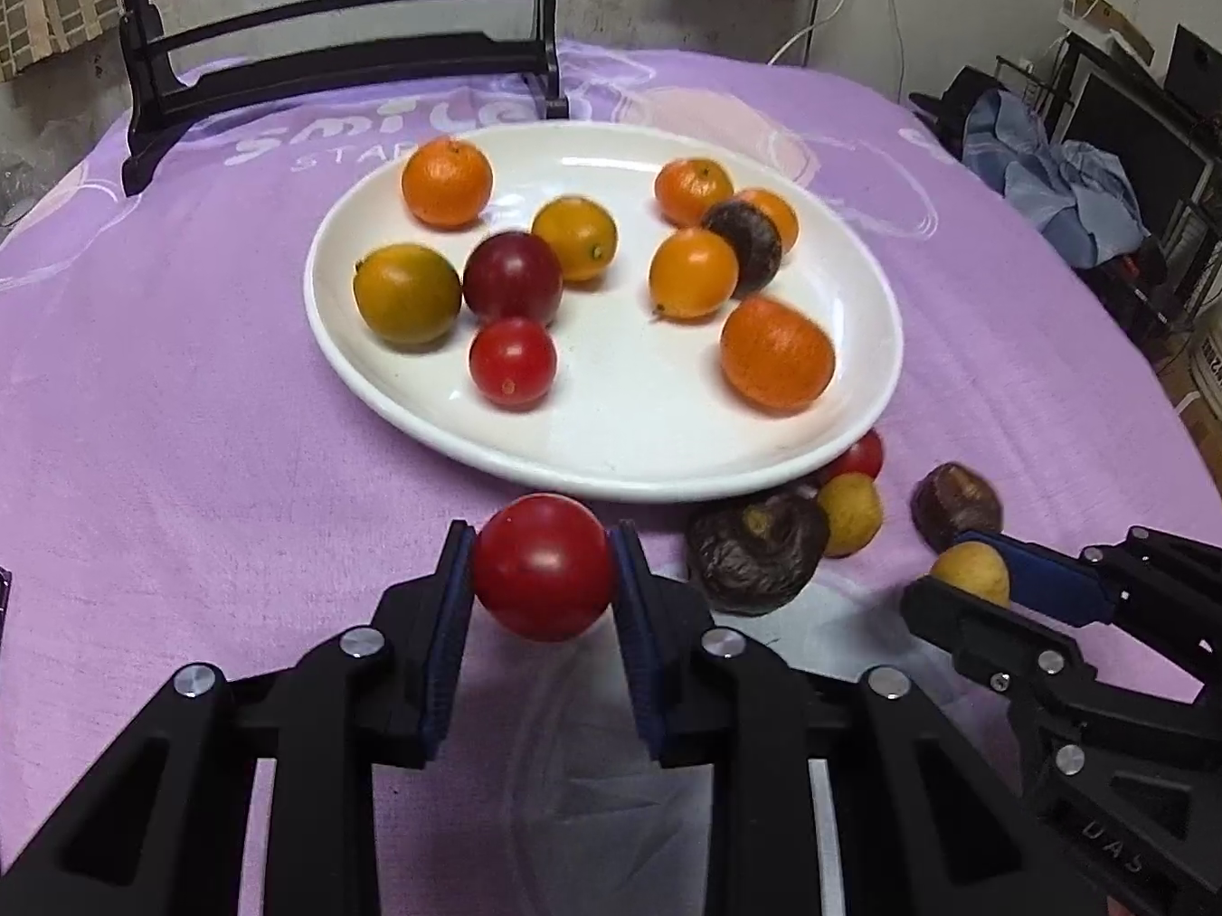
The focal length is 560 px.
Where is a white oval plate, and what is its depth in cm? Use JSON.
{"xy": [640, 416], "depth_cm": 19.5}
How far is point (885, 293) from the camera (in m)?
0.212
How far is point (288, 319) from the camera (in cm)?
22.8
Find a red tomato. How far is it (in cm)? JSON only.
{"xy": [545, 575], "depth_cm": 10.3}
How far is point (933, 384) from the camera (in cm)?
22.3
